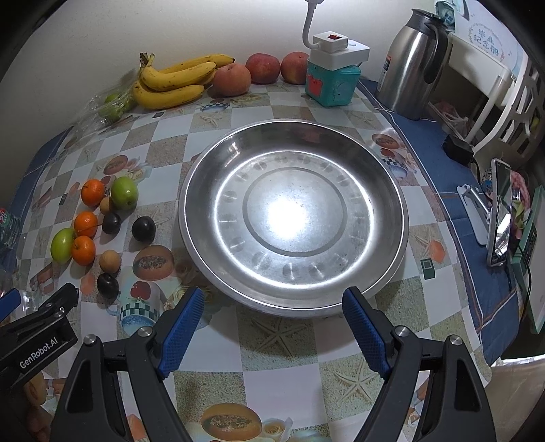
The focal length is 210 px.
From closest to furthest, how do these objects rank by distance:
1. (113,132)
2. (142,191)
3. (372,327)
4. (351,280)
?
(372,327) < (351,280) < (142,191) < (113,132)

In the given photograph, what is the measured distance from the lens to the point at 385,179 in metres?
0.207

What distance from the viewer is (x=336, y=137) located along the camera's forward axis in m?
0.235

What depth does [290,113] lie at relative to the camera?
0.968 ft

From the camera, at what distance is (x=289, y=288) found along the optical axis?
0.182 m

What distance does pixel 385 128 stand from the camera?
0.975ft

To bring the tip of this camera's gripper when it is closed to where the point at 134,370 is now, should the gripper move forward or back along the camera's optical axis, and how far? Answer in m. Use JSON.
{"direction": "back", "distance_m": 0.080}

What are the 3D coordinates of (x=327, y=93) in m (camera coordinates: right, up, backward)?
(0.095, 0.238, -0.287)

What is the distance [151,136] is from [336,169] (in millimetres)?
287

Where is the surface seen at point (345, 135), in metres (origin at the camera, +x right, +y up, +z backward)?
(0.092, 0.124, -0.230)

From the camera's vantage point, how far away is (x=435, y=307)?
17.0 cm

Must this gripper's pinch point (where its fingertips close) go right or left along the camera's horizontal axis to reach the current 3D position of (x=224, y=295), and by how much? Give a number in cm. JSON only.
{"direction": "left", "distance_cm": 4.3}

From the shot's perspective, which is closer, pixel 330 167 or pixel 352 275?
pixel 352 275

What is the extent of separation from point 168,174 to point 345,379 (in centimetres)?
30.2

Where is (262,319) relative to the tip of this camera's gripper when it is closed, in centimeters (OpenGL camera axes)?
(-0.9, -3.8, -4.1)

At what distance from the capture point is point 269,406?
0.134 metres

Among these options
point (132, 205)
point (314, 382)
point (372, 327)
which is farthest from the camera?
point (132, 205)

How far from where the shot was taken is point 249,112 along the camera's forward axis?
0.294 metres

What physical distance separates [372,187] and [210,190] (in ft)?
0.605

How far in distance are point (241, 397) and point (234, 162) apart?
0.247 m

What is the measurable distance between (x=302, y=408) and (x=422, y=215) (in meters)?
0.259

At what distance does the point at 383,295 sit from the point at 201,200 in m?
0.206

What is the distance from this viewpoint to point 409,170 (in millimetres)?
253

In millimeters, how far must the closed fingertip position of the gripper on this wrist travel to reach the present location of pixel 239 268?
66

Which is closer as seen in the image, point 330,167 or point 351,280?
point 351,280

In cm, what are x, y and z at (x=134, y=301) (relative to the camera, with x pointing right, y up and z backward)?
(-13.8, -6.8, -17.0)

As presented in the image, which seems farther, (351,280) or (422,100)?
(422,100)
